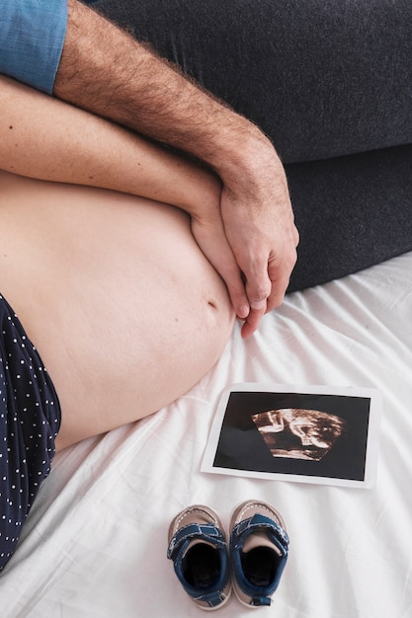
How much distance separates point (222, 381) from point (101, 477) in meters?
0.27

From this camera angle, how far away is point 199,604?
2.47 feet

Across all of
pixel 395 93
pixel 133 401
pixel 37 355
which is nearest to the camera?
pixel 37 355

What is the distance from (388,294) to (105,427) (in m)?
0.57

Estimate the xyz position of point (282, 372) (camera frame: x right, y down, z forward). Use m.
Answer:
(0.12, 0.10, 1.08)

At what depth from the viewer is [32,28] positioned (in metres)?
0.90

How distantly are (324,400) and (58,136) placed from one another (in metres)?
0.55

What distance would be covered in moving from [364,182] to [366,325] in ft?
1.08

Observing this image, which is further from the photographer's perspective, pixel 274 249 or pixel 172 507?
pixel 274 249

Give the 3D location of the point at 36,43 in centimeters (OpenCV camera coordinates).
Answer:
(-23, -36, 90)

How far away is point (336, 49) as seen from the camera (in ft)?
3.78

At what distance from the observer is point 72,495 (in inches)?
36.8

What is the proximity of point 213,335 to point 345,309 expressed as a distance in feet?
0.99

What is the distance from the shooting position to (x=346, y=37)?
45.4 inches

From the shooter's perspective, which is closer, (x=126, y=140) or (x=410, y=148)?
(x=126, y=140)

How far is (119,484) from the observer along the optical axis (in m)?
0.93

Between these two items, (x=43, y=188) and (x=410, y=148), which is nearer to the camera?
(x=43, y=188)

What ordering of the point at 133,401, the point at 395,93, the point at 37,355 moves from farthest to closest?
the point at 395,93 > the point at 133,401 > the point at 37,355

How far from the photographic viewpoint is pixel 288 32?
44.7 inches

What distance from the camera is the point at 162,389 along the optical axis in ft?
3.32

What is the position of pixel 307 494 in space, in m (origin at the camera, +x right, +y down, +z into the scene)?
(0.13, 0.24, 0.87)

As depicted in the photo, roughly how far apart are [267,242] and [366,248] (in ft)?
1.10

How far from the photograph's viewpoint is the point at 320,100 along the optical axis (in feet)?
3.86
